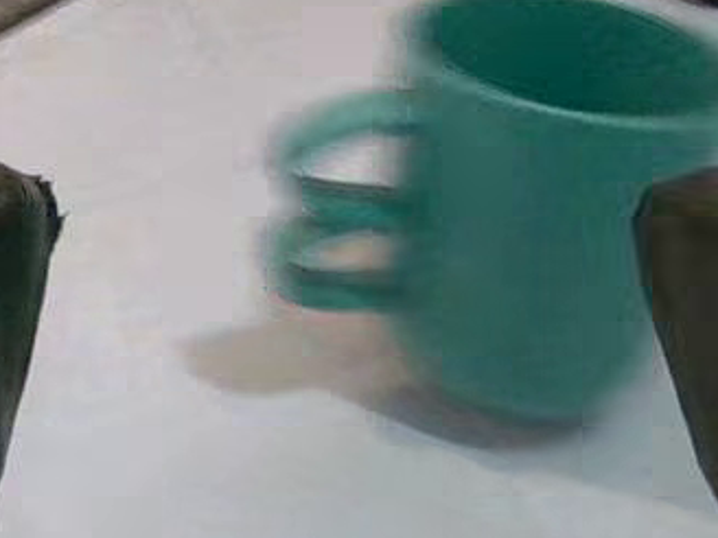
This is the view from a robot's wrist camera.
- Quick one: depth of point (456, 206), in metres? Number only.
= 0.195
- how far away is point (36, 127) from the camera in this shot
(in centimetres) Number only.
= 34.0
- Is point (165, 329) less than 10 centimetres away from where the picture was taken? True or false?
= false
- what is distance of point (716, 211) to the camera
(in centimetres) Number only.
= 8.9
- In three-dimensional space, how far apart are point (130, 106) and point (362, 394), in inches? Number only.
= 7.3
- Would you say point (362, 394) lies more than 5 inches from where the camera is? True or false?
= true
